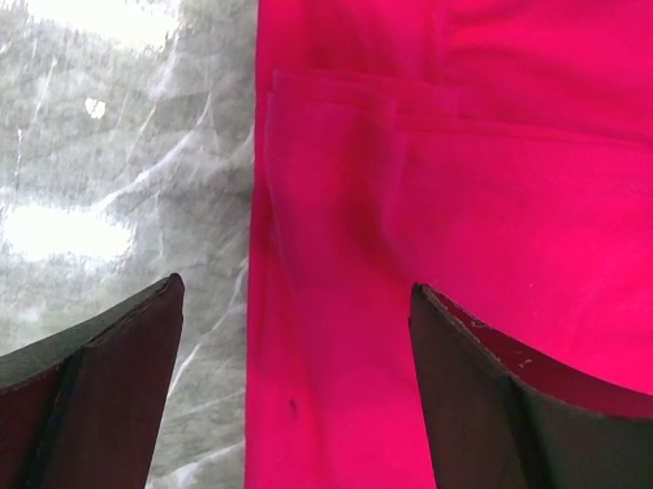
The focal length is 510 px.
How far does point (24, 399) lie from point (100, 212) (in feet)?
0.477

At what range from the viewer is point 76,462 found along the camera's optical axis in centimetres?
8.6

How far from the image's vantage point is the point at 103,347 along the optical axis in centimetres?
9.5

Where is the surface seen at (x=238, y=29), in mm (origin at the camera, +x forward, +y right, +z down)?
(191, -33, -82)

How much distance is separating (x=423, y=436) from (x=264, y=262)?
11.5 centimetres

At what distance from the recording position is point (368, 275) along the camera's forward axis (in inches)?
8.56

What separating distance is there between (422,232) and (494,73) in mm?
72

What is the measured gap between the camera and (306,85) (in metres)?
0.189

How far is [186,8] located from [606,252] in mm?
217

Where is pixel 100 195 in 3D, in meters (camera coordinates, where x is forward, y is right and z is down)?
(0.200, -0.090, -0.020)

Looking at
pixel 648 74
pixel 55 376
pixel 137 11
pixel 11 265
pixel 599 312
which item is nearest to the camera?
pixel 55 376

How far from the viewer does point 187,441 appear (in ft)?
0.815

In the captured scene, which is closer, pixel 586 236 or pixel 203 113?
pixel 203 113

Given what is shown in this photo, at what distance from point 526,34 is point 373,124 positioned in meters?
0.075

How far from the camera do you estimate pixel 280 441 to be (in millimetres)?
245

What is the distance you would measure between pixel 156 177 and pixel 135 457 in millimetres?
119

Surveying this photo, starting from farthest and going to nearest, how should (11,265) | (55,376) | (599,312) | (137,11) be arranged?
(599,312), (11,265), (137,11), (55,376)

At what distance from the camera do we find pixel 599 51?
0.214m

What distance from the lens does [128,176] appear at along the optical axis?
0.200m

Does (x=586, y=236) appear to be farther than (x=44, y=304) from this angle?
Yes

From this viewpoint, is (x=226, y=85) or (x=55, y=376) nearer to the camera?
(x=55, y=376)

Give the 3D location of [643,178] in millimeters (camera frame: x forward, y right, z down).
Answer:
(237, 147, -31)

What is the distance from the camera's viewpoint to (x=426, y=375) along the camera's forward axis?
13.1cm
